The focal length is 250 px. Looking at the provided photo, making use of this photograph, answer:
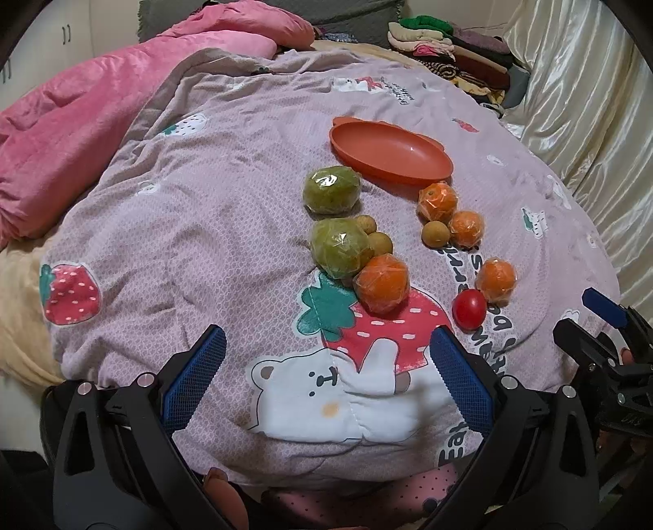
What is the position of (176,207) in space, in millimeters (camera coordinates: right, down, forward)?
(-139, -50, 200)

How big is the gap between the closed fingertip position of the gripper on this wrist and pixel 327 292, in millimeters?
53

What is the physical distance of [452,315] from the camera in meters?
0.183

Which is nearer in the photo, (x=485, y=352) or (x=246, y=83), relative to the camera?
(x=485, y=352)

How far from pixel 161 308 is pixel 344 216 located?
0.175 meters

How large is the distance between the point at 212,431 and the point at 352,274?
0.482 feet

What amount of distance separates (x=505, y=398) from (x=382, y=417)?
0.111 metres

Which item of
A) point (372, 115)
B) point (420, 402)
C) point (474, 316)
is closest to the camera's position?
point (420, 402)

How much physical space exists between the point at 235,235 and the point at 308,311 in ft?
0.261

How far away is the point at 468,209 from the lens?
0.251m

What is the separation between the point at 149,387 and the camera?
5.7cm

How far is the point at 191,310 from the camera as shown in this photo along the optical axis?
0.159 metres

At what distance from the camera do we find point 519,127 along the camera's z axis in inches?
39.44

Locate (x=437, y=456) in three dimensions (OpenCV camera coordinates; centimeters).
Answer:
(8.4, 14.8, 13.3)

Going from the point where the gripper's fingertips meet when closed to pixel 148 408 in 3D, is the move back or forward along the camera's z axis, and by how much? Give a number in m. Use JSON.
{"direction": "back", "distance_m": 0.082}

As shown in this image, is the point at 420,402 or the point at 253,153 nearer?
the point at 420,402

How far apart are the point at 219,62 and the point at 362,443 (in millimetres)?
565

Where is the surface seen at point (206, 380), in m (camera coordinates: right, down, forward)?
(-0.048, 0.048, 0.084)

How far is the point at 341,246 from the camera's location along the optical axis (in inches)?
6.94

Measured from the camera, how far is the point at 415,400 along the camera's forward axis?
14.6 centimetres

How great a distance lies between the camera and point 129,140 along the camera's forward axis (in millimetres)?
244

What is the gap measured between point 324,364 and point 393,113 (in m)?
0.407

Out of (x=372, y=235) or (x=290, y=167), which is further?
(x=290, y=167)

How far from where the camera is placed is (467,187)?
273 mm

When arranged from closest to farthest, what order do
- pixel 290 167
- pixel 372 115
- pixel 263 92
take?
pixel 290 167 < pixel 372 115 < pixel 263 92

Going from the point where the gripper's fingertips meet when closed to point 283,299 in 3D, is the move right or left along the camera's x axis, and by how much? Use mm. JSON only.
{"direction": "left", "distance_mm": 29}

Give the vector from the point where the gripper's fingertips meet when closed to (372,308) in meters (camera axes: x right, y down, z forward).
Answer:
(0.033, -0.001, 0.045)
